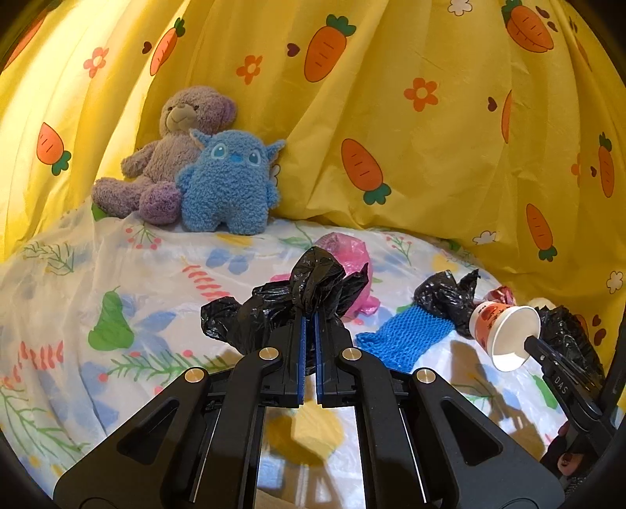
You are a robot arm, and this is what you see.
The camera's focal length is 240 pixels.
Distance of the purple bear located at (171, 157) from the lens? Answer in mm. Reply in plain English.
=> From where the picture was taken, the purple bear located at (171, 157) is about 433 mm away.
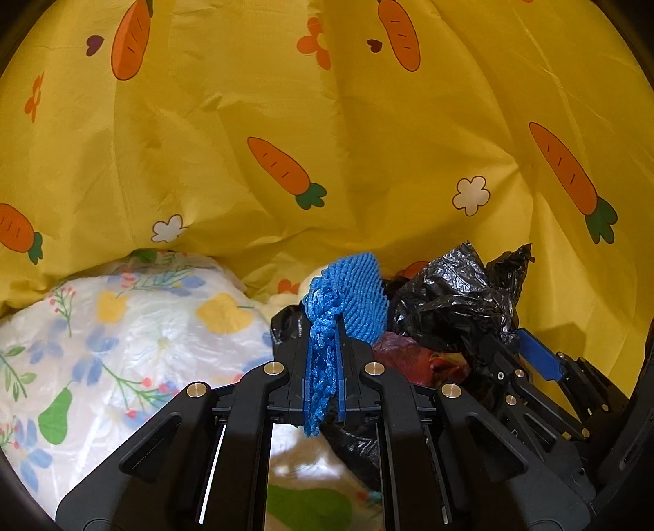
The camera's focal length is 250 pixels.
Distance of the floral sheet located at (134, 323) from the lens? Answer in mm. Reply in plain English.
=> From where the picture was taken, the floral sheet located at (134, 323) is about 255 mm away.
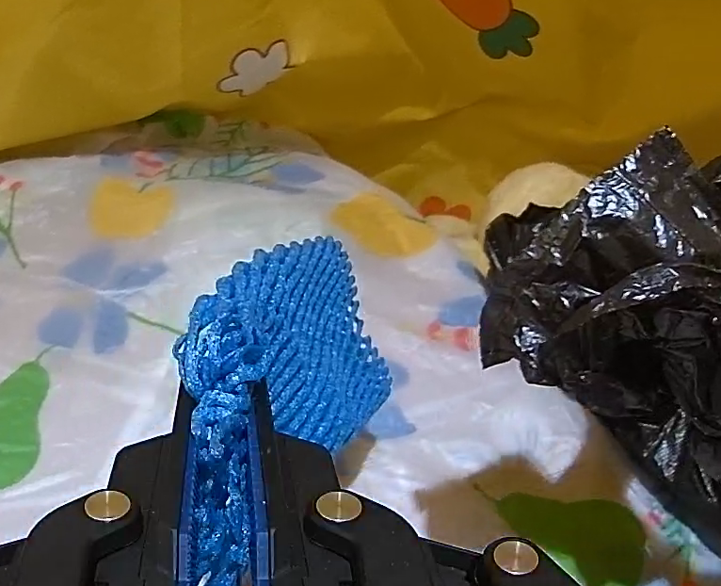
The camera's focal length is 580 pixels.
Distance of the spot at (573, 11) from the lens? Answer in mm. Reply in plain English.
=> From where the picture was taken, the spot at (573, 11) is about 451 mm away.
